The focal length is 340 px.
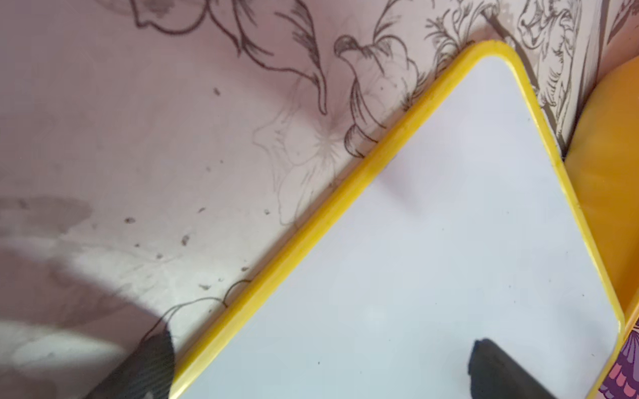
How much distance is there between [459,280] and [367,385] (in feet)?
0.216

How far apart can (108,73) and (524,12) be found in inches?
6.34

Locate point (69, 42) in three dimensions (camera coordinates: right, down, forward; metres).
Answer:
(-0.044, -0.026, 0.058)

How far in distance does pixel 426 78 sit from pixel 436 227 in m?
0.062

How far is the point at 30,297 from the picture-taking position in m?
0.073

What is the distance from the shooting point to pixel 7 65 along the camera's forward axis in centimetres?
5.5

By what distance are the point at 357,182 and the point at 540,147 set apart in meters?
0.133

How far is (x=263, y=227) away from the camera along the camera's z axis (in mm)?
103

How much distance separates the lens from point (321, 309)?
0.131 m

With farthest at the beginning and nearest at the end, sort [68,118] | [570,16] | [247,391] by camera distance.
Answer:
[570,16], [247,391], [68,118]

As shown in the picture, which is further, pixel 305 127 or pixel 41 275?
pixel 305 127

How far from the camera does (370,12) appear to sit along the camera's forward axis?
3.67 inches

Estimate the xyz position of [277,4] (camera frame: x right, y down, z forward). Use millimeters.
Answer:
(-10, -43, 77)

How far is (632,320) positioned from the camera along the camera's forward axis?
0.744 ft

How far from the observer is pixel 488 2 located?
4.87 inches

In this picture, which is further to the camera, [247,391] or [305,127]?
[247,391]

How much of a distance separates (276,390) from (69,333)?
7.5cm

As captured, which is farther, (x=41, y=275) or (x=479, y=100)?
(x=479, y=100)

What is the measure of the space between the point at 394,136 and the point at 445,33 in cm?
3.9

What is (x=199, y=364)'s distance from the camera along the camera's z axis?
0.108 meters

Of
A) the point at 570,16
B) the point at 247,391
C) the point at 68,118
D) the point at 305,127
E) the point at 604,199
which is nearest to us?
the point at 68,118

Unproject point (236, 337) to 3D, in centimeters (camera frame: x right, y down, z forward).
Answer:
(-2.6, 4.0, 11.3)

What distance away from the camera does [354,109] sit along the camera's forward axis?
10.5 centimetres
